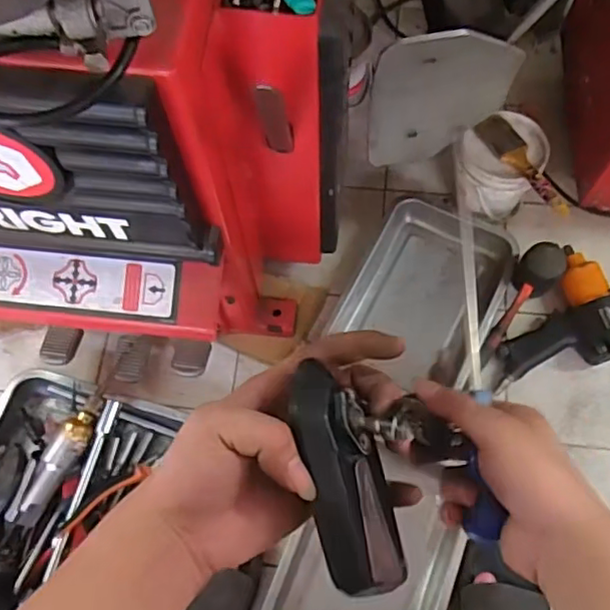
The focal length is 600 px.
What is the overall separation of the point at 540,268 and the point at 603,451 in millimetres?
275

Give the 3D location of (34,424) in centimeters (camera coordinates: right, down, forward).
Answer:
(-37.3, 16.7, 84.7)

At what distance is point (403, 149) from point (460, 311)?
10.78 inches

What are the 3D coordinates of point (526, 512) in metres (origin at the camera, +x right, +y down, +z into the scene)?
(0.122, 0.114, 0.321)

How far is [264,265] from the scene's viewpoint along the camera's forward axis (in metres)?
0.97

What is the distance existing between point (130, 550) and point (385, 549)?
0.426ft

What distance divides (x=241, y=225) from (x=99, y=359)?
35.1 cm

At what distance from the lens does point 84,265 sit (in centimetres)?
68.7

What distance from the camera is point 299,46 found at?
54.1 cm

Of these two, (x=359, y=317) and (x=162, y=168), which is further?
(x=359, y=317)

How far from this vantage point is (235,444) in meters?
0.28

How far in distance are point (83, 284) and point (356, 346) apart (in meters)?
0.46

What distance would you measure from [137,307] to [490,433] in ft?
1.49

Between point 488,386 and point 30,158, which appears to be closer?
point 30,158

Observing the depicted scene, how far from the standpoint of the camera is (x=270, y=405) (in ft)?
1.05

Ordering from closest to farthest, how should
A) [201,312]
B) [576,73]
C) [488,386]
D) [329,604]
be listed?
[201,312] < [329,604] < [488,386] < [576,73]

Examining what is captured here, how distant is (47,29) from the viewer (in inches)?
14.42

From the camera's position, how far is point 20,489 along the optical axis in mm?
772

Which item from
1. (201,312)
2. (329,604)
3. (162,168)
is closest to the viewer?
(162,168)

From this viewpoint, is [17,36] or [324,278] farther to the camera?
[324,278]

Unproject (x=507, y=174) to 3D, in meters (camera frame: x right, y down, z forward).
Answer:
(0.294, -0.187, 0.876)

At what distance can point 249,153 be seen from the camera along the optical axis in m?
0.69

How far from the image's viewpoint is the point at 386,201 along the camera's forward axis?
1.04 meters
